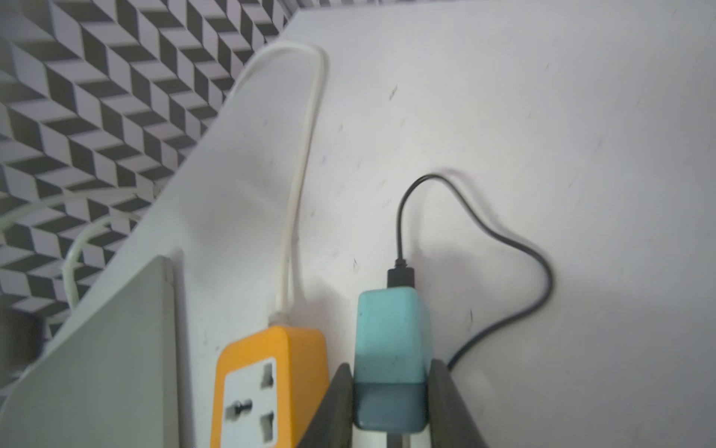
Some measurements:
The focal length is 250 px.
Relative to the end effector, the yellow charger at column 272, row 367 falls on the left.
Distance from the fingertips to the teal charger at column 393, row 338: 16 millimetres.
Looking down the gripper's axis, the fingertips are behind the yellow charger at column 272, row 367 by 17 millimetres.
